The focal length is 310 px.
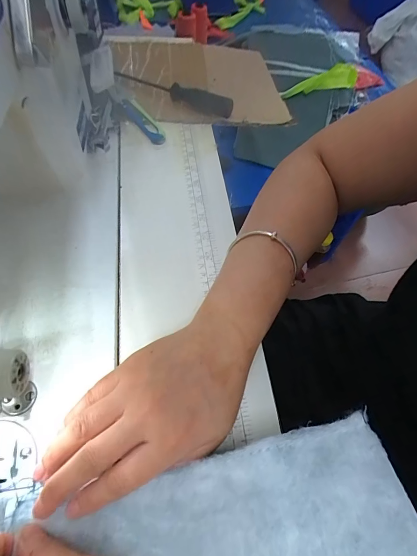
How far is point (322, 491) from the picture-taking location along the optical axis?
18.7cm

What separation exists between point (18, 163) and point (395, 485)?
15.64 inches

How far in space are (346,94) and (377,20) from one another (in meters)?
1.505

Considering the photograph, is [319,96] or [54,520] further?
[319,96]

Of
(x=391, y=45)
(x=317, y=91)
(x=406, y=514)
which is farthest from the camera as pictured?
(x=391, y=45)

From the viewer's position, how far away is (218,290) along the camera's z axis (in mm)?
249

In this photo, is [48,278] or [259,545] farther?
[48,278]

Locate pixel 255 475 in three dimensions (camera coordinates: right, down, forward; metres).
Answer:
(0.029, 0.125, 0.194)

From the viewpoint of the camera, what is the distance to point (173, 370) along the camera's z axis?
207mm

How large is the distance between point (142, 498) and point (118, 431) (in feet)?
0.152

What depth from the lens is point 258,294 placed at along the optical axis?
0.792ft

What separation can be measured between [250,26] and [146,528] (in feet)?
4.663

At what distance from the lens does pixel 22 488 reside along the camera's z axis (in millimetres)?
206

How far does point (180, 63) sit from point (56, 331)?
0.428 metres

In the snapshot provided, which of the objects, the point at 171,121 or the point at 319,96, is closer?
the point at 171,121

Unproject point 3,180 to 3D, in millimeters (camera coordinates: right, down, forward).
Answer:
(-210, -100, 316)

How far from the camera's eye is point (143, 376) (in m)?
0.209

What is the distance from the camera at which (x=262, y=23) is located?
116.3 centimetres

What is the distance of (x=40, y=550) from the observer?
17.4cm

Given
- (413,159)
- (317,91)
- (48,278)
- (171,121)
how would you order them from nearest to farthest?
(413,159)
(48,278)
(171,121)
(317,91)

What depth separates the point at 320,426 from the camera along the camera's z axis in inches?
7.72

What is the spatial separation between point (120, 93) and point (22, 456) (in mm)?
415

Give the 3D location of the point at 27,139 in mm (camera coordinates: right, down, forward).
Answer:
(-163, -125, 277)
